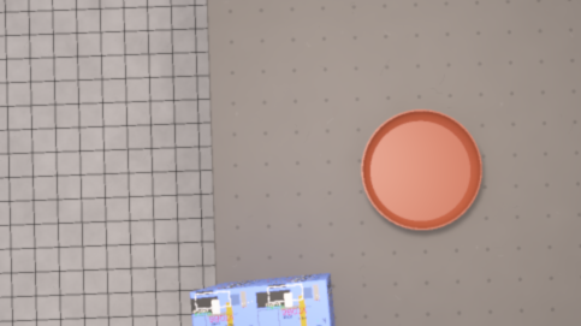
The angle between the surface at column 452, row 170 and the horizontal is 0°.
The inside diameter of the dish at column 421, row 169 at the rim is 13.8 cm.
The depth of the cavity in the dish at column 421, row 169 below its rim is 1.8 cm.
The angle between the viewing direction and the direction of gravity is 6°.
